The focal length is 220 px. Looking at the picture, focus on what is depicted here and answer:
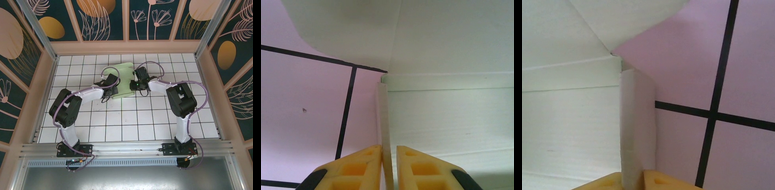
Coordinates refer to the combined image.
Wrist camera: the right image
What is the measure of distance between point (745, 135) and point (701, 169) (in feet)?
0.091

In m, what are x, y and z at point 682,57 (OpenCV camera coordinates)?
(0.018, -0.020, 0.121)

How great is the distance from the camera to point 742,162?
0.108 m

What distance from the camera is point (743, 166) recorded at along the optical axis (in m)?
0.108

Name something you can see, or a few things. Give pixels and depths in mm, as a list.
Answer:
- box floor (546, 134): 142 mm

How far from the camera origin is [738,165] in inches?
4.26

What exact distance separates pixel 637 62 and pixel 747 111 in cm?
6.3

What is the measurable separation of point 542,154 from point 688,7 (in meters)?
0.131

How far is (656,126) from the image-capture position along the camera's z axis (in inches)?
4.78

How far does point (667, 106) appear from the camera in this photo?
120 millimetres

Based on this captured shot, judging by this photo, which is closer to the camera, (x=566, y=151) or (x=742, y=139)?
(x=742, y=139)

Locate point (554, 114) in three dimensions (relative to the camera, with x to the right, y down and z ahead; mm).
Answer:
(-64, 13, 141)

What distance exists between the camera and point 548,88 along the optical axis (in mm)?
141

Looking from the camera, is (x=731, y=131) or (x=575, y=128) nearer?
(x=731, y=131)

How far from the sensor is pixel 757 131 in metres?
0.107

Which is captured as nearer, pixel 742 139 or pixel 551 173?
pixel 742 139

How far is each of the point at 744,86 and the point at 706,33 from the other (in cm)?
3.3

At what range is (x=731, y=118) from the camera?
11.1 centimetres
